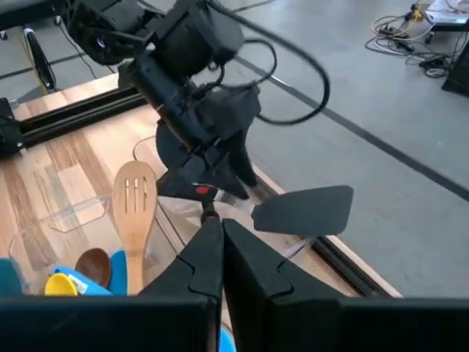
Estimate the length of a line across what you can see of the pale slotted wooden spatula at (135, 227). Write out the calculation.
Real size ≈ 4.6 cm
Opposite edges: (115, 227), (152, 227)
Apparent size = 152 − 115 = 37 px
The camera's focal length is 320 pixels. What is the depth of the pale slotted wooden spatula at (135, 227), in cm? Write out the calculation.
Depth = focal length × real size ÷ apparent size = 320 × 4.6 ÷ 37 = 39.8 cm
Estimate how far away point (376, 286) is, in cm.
40.1
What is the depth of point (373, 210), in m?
1.540
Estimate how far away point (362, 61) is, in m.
2.599
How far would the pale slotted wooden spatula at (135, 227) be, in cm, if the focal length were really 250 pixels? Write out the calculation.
Depth = focal length × real size ÷ apparent size = 250 × 4.6 ÷ 37 = 31.1 cm
